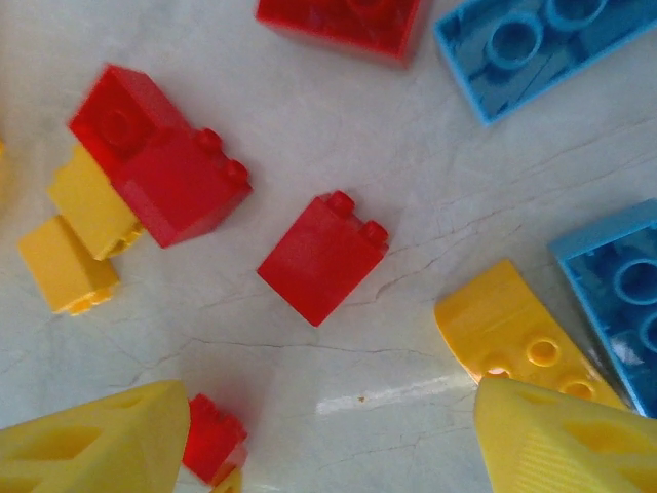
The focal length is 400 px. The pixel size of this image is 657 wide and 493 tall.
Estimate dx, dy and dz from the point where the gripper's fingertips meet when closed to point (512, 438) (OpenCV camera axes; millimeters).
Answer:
(34, 1, -17)

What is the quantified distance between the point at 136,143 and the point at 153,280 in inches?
2.62

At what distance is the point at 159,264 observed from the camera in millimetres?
184

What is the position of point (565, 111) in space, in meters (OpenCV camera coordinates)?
(0.075, -0.042, 0.124)

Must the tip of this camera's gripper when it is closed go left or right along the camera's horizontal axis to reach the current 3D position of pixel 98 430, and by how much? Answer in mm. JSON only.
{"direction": "left", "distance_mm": 40}

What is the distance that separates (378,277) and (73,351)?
0.172 metres

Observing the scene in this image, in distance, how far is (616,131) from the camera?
121 millimetres

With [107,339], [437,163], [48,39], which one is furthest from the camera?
[107,339]

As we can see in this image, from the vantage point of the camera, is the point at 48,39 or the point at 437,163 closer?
the point at 437,163

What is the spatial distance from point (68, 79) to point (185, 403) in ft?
0.529

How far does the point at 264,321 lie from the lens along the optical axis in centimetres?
17.3

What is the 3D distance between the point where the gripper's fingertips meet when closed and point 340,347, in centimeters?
7.3

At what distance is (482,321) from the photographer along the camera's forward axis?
0.430 ft

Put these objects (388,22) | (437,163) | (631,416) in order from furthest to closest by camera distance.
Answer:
1. (437,163)
2. (388,22)
3. (631,416)

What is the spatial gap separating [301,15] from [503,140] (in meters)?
0.075

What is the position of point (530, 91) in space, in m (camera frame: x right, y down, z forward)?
(0.063, -0.047, 0.121)

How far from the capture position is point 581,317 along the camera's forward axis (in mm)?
135

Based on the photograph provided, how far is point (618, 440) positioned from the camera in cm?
6.9

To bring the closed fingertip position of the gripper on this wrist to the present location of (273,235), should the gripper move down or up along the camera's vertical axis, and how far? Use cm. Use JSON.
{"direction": "up", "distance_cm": 4.0}

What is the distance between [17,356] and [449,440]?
0.236 meters

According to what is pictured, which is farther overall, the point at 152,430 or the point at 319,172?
the point at 319,172

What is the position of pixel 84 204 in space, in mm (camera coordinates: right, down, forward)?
(-101, -18, 169)

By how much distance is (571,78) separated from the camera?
0.399 ft

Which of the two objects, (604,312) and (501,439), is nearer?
(501,439)

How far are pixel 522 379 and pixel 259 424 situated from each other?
0.386 feet

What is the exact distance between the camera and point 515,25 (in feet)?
0.356

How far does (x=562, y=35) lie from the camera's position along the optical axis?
11.2cm
